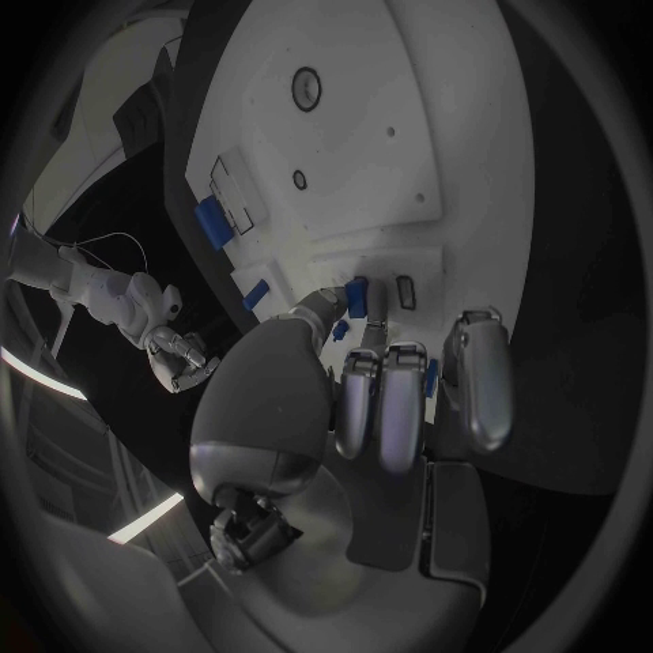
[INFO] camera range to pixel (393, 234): 11.1 cm
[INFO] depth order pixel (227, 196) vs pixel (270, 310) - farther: Pixel (270, 310)
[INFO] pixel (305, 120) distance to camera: 8.6 cm
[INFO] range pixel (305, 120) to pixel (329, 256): 8.6 cm
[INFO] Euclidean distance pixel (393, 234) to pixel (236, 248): 25.1 cm
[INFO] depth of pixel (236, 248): 26.6 cm
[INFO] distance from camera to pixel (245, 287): 29.9 cm
